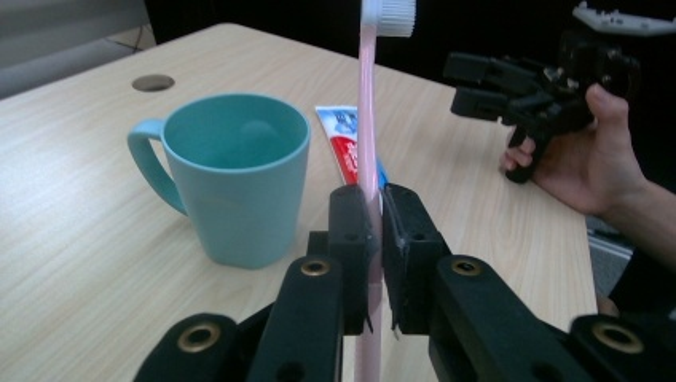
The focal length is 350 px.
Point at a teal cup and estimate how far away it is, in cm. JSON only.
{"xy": [233, 137], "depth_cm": 25.3}
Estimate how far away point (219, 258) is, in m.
0.245
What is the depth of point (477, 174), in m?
0.375
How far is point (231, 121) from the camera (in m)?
0.246
